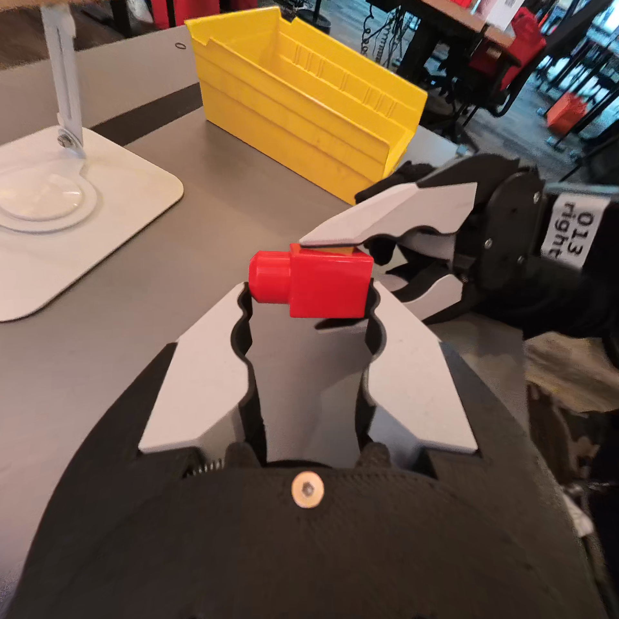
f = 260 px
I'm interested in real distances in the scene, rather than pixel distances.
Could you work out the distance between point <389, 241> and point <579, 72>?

6675 mm

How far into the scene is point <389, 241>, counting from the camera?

194 mm

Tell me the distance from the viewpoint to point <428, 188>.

131 mm

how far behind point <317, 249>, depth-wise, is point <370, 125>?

333 mm

